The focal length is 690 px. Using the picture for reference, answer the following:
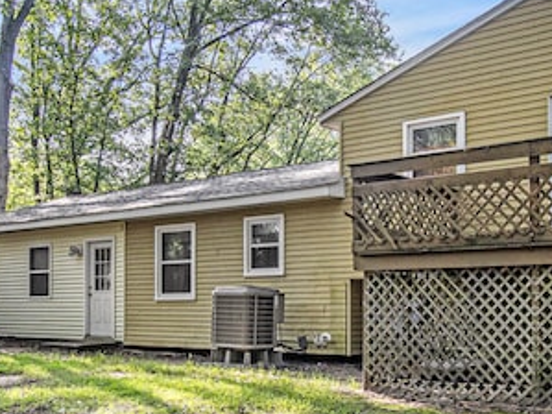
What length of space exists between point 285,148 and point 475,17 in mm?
20810

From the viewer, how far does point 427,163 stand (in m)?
7.91

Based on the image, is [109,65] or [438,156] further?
[109,65]

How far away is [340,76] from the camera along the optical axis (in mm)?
28213

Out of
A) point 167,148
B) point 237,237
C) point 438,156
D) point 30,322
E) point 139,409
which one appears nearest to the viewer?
point 139,409

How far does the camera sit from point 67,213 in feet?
49.2

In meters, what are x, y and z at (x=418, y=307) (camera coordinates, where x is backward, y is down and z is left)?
(-8.12, 1.22, -1.72)

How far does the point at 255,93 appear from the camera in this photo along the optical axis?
89.1 ft

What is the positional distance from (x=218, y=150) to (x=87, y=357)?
1595 centimetres

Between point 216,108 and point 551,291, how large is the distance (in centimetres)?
2122

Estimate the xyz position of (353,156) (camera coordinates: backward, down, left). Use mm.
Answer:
(-11569, -825, -1307)

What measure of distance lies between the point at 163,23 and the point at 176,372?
19361 mm

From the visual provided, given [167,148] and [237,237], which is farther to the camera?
[167,148]

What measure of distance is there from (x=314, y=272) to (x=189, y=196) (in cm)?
306

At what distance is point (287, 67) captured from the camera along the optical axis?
27.9 m

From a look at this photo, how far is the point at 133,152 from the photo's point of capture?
26932 mm

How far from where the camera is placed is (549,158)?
9.12m

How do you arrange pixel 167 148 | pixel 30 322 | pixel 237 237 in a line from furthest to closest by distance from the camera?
1. pixel 167 148
2. pixel 30 322
3. pixel 237 237

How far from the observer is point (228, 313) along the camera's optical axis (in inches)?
438

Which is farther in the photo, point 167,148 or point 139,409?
point 167,148

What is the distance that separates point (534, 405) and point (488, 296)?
1.32 metres

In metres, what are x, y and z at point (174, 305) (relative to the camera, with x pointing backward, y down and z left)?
(-13.28, 1.92, 1.95)

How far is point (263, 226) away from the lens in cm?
1234
